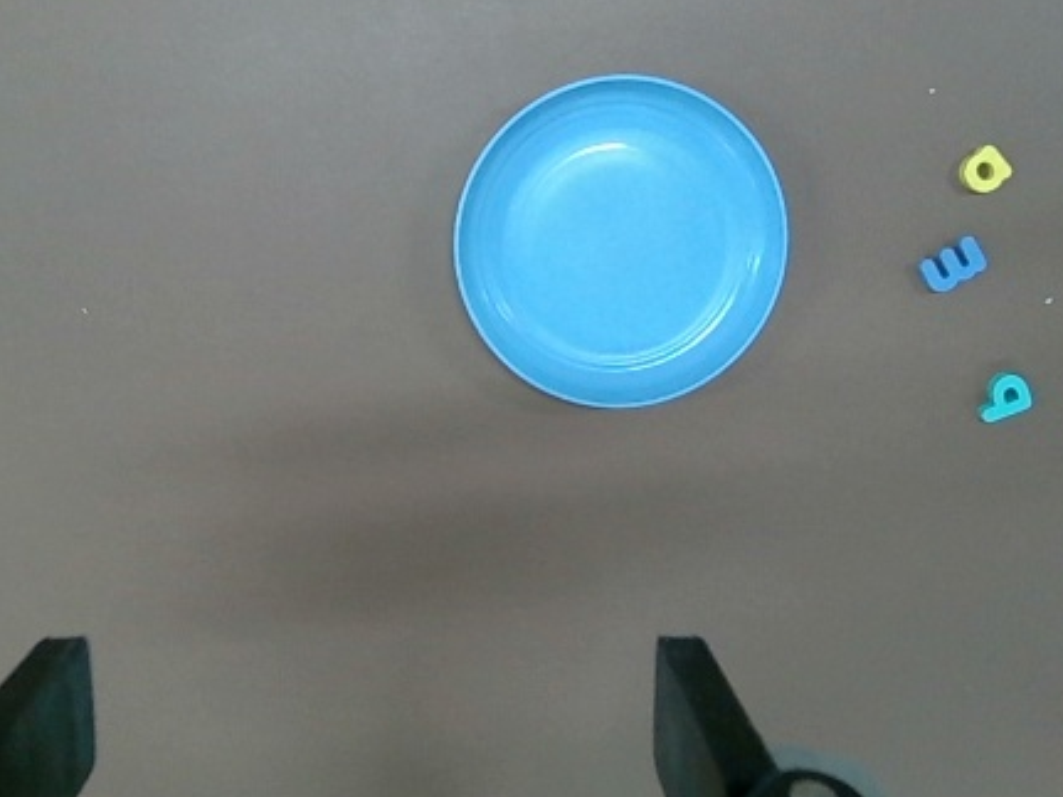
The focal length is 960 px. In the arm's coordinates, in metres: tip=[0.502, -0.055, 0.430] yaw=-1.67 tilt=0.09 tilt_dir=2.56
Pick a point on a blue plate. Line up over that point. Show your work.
Blue plate: at (622, 206)
Spot straight below the gripper: (448, 282)
Gap right in the picture ≈ 0.106 m
Gap up in the picture ≈ 0.047 m
Picture right, in the arm's axes = (cos(yaw), sin(yaw)) = (cos(-1.67), sin(-1.67)) = (-0.099, -0.995)
Picture up, in the arm's axes = (-sin(yaw), cos(yaw)) = (0.995, -0.099)
Move = gap right × picture right + gap up × picture up = 0.106 × (-0.099, -0.995) + 0.047 × (0.995, -0.099) = (0.036, -0.110) m
Goal = tip + move = (0.502, -0.055) + (0.036, -0.110) = (0.538, -0.165) m
Distance to move = √(0.036² + (-0.110)²) = 0.116 m
Lined up before moving (within 0.02 m)? 0.116 ≥ 0.02, so no
